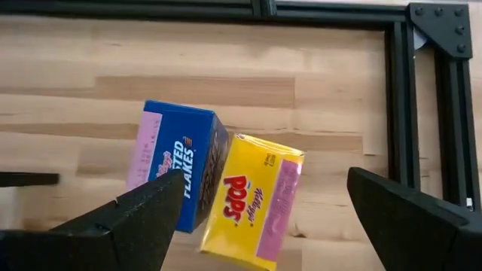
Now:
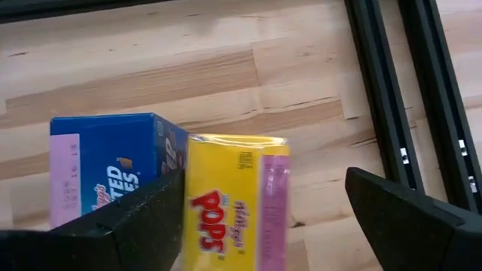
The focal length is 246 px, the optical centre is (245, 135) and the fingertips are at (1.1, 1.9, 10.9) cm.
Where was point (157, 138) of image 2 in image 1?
[211, 129]
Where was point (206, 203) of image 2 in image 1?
[235, 183]
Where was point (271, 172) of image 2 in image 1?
[286, 173]
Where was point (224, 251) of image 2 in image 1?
[239, 220]
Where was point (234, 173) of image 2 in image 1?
[259, 167]
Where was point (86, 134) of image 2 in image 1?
[166, 115]
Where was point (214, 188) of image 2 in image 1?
[243, 174]
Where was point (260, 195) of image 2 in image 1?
[274, 188]
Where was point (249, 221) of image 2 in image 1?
[262, 204]
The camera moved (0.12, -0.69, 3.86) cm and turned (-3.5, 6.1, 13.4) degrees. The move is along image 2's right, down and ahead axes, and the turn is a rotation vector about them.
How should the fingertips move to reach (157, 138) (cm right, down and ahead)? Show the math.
Match in image 1: (211, 129)
Lens distortion: small
With the camera's turn undone = (211, 129) rotated by (3.5, -6.1, -13.4) degrees = (182, 125)
Shift in x = 182 - 157 = 25 px
Pixels from centre = 182 - 245 = -63 px
Depth = (focal length × move right - pixels from centre × move ahead) / shift = (246 × 0.12 - (-63) × 3.86) / 25 = (29.52 - (-243.18)) / 25 = 272.7 / 25 = 10.9 cm
Right of the camera = (x - centre x) × depth / focal length = (157 - 245) × 10.9 / 246 = -3.9 cm
Down from the camera = (y - centre y) × depth / focal length = (138 - 135) × 10.9 / 246 = 0.1 cm
From the fingertips = (right, down, depth) - fingertips = (-3.9, 0.1, 10.9) - (1.1, 1.9, 10.9) = (-5.0, -1.8, 0.0) cm
Between the fingers? maybe
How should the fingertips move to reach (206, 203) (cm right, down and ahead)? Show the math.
Match in image 1: (235, 183)
Lens distortion: small
With the camera's turn undone = (235, 183) rotated by (3.5, -6.1, -13.4) degrees = (219, 172)
Shift in y = 172 - 203 = -31 px
Pixels from centre = 172 - 135 = 37 px
Depth = (focal length × move down - pixels from centre × move ahead) / shift = (246 × (-0.69) - 37 × 3.86) / (-31) = (-169.74 - 142.82) / (-31) = -312.56 / (-31) = 10.1 cm
Right of the camera = (x - centre x) × depth / focal length = (206 - 245) × 10.1 / 246 = -1.6 cm
Down from the camera = (y - centre y) × depth / focal length = (203 - 135) × 10.1 / 246 = 2.8 cm
From the fingertips = (right, down, depth) - fingertips = (-1.6, 2.8, 10.1) - (1.1, 1.9, 10.9) = (-2.7, 0.9, -0.8) cm
Between the fingers? maybe
